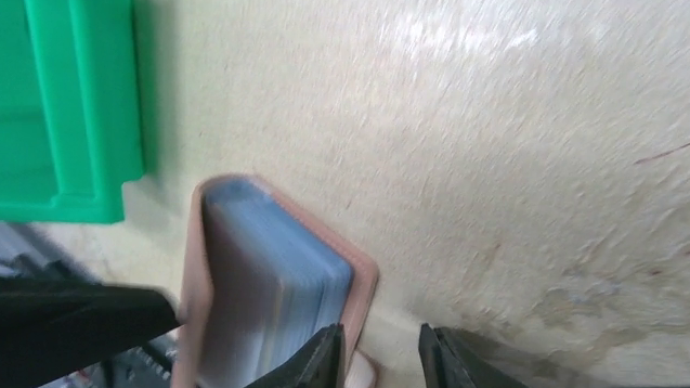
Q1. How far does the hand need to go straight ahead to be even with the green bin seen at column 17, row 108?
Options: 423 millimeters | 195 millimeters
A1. 195 millimeters

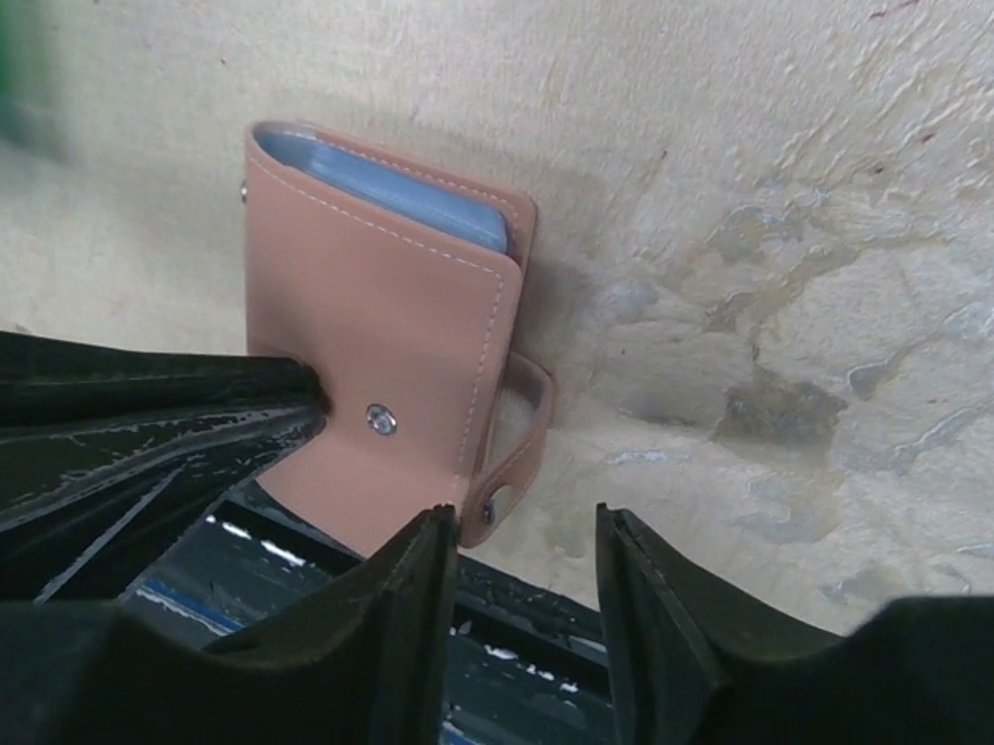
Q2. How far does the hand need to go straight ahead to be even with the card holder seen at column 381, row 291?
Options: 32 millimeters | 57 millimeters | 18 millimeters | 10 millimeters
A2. 32 millimeters

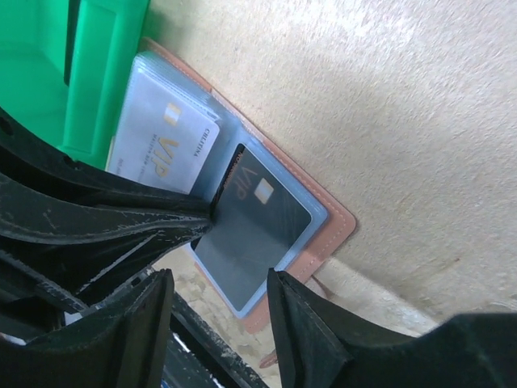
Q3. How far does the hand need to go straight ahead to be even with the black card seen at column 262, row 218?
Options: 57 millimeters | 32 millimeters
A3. 32 millimeters

